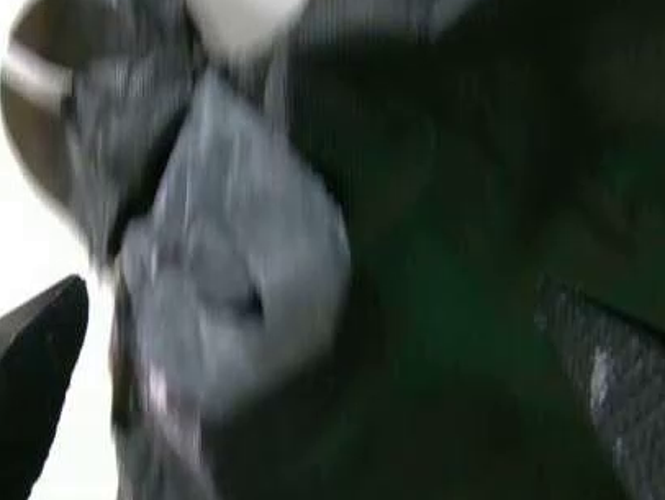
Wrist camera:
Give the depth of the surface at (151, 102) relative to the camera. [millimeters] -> 143 mm or so.
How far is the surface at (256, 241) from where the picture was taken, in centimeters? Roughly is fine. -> That's 13 cm.
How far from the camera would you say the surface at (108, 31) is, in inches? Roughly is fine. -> I'd say 6 in.
